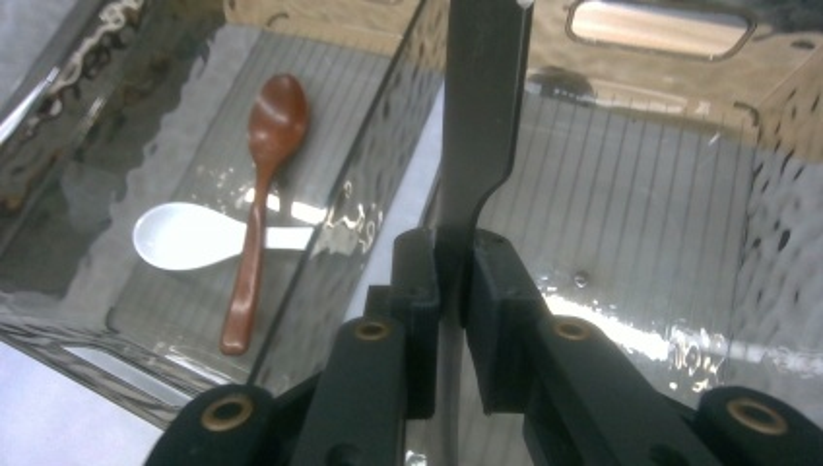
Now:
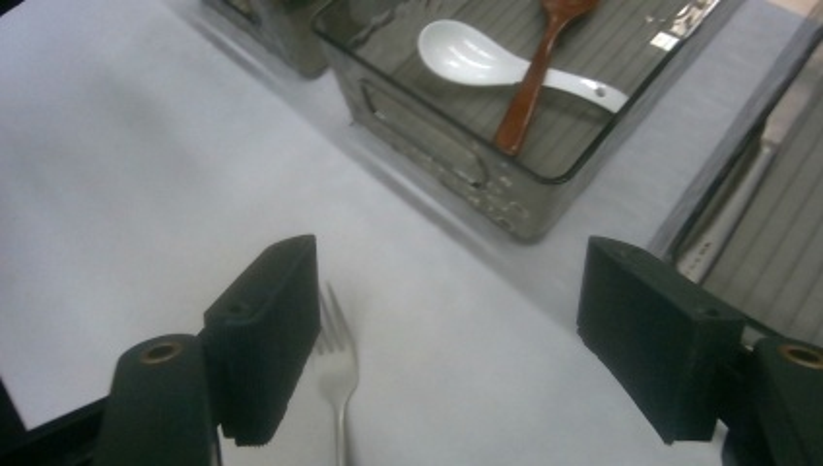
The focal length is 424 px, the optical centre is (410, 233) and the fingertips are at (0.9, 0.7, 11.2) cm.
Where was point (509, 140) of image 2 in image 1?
[235, 334]
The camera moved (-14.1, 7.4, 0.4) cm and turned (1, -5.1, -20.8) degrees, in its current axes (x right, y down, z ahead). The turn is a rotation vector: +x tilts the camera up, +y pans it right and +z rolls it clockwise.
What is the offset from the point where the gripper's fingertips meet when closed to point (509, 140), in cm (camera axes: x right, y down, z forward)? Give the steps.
In image 1: (235, 334)
Lens distortion: small
Without the rotation = (235, 334) rotated by (-1, 5.1, 20.8) degrees = (252, 278)
Parallax in x = 252 − 509 = -257 px
Pixels from centre = 252 − 410 = -158 px
Depth = (focal length × move right − pixels from centre × move ahead) ÷ parallax = (424 × (-14.1) − (-158) × 0.4) ÷ (-257) = (-5978.4 − (-63.2)) ÷ (-257) = -5915.2 ÷ (-257) = 23.0 cm
Right of the camera = (x − centre x) × depth ÷ focal length = (509 − 410) × 23.0 ÷ 424 = 5.4 cm
Down from the camera = (y − centre y) × depth ÷ focal length = (140 − 233) × 23.0 ÷ 424 = -5.0 cm
From the fingertips = (right, down, depth) − fingertips = (5.4, -5.0, 23.0) − (0.9, 0.7, 11.2) = (4.5, -5.7, 11.8) cm
Would the fingertips close on that exact spot? no
